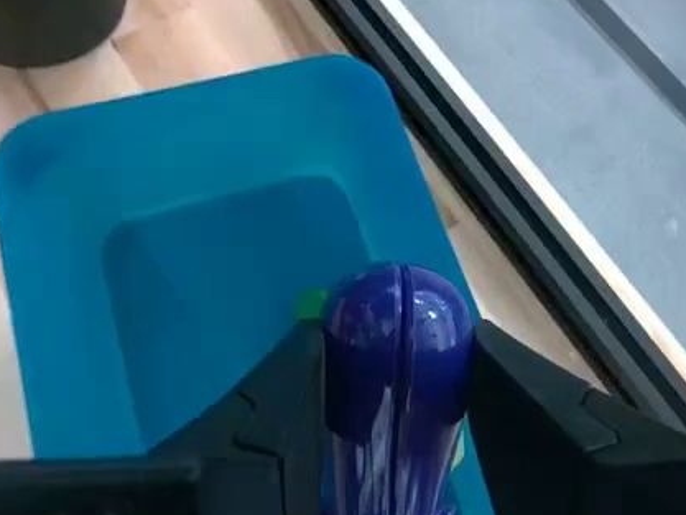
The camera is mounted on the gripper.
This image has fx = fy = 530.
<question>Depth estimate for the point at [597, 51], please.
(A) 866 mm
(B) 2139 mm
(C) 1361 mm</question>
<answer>C</answer>
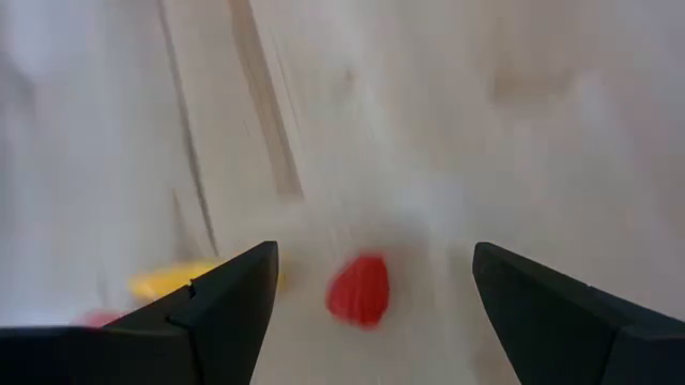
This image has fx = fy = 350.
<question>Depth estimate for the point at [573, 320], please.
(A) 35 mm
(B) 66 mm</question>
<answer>B</answer>
